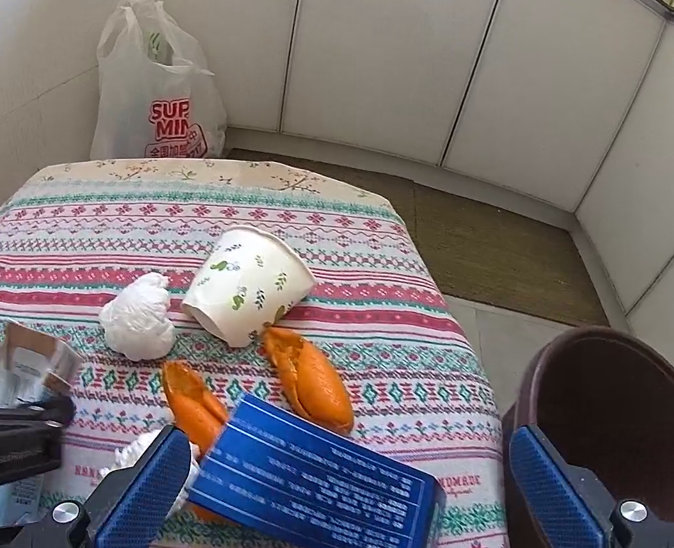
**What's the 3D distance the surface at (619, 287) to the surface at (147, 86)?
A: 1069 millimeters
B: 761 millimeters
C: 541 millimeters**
A: 1069 millimeters

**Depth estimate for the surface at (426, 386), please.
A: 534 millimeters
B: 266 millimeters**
B: 266 millimeters

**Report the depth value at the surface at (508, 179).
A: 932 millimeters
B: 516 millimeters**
A: 932 millimeters

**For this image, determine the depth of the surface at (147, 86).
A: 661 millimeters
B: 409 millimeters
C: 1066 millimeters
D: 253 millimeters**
A: 661 millimeters

